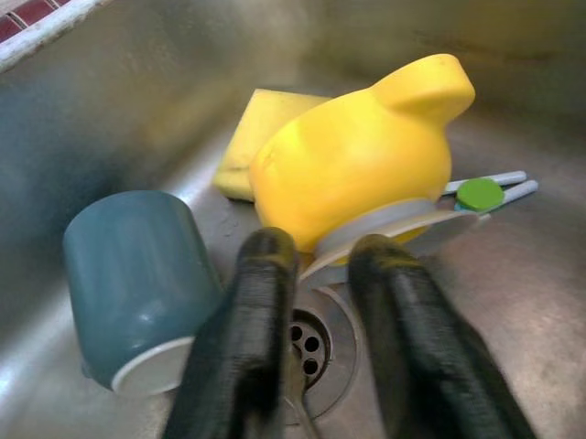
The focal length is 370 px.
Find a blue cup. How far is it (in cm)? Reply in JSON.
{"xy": [145, 290], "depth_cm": 17.9}
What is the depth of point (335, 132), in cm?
15.4
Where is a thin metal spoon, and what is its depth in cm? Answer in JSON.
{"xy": [296, 377], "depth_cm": 20.5}
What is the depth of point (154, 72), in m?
0.229
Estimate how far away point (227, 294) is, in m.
0.070
